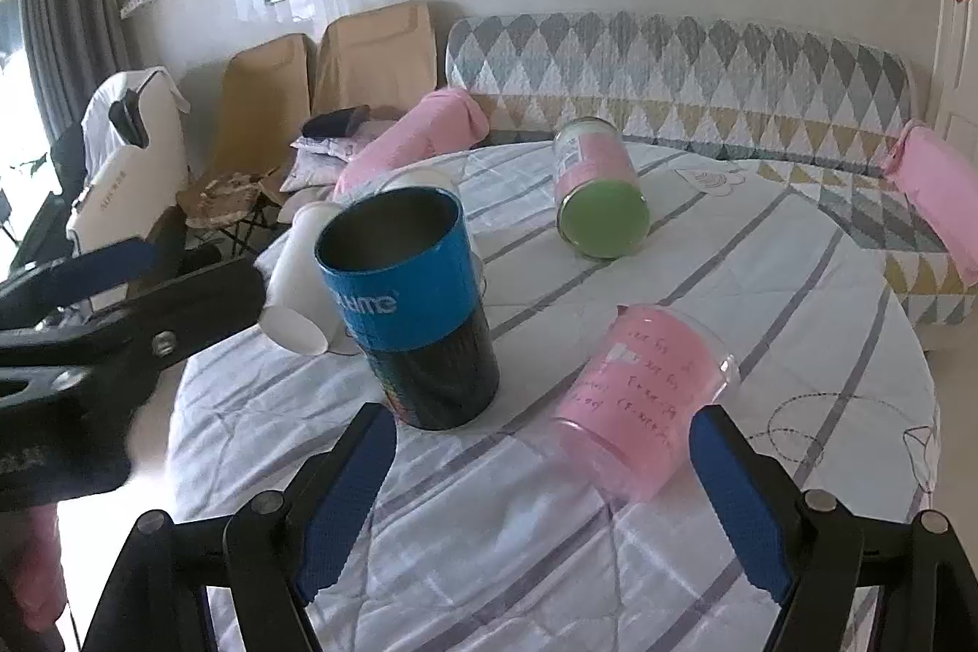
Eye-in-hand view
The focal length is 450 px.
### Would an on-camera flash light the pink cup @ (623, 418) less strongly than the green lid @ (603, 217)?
No.

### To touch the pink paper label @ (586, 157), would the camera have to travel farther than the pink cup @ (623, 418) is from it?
Yes.

